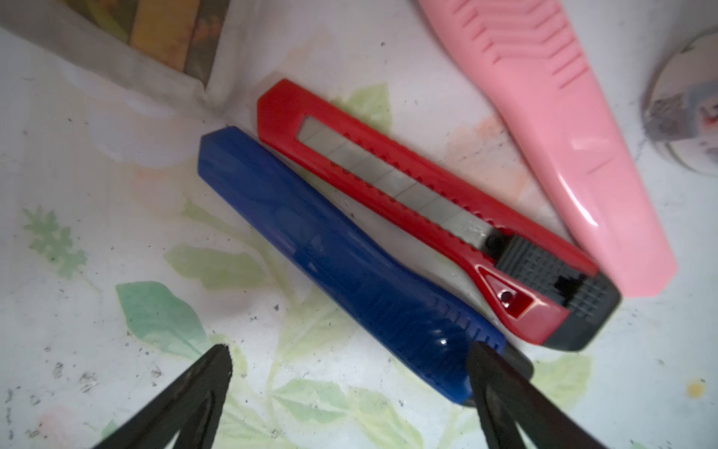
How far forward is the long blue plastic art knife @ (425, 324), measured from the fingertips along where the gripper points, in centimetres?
Around 0.6 centimetres to go.
